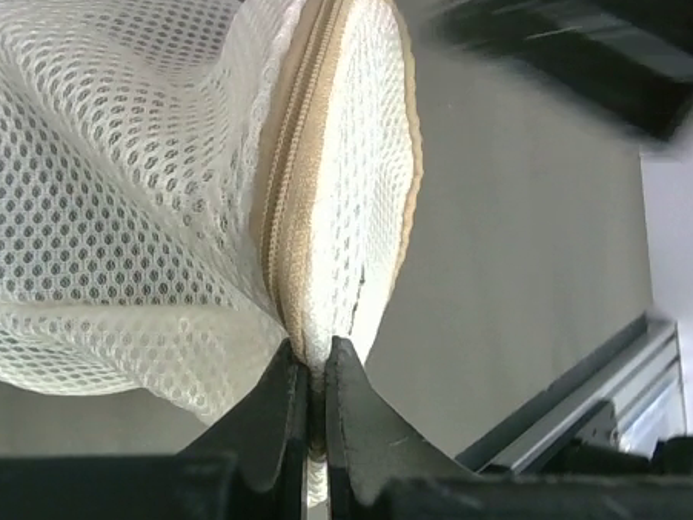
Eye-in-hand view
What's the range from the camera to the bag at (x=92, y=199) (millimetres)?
162 mm.
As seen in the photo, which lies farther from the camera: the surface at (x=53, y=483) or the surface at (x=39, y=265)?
The surface at (x=39, y=265).
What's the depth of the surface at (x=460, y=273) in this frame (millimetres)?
434 mm.
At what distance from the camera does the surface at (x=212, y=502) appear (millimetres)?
34 mm.
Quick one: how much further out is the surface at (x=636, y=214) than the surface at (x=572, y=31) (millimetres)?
499 mm.
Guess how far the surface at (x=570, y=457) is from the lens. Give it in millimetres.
508 mm.
